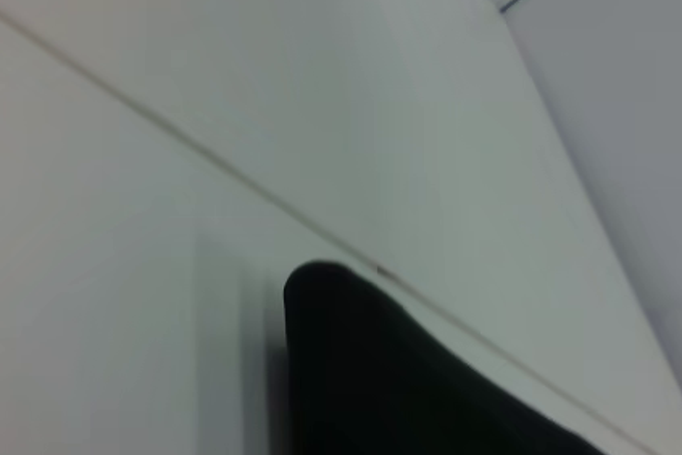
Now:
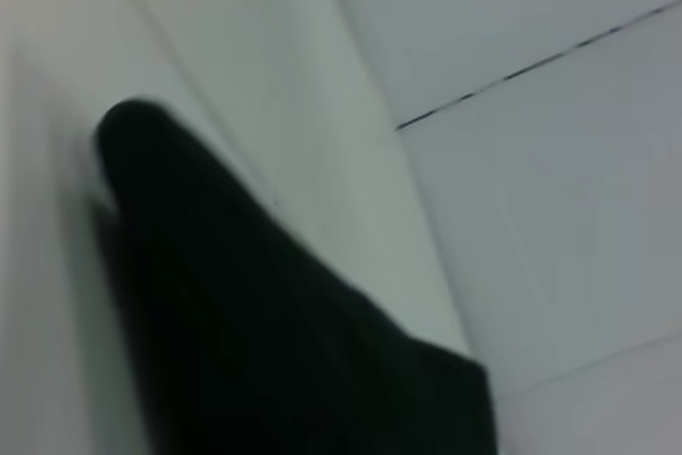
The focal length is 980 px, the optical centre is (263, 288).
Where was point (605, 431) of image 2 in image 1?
out of view
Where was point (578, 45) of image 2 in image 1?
out of view
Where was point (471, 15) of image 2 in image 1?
out of view
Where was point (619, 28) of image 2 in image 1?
out of view
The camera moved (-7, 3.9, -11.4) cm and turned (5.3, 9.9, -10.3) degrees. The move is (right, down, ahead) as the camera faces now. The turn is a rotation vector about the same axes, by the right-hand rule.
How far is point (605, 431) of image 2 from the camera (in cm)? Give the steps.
Match in image 1: out of view, so can't triangulate
Estimated depth ≈ 89.9 cm
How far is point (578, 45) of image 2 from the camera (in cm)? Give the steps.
Match in image 1: out of view, so can't triangulate
Estimated depth ≈ 109.6 cm
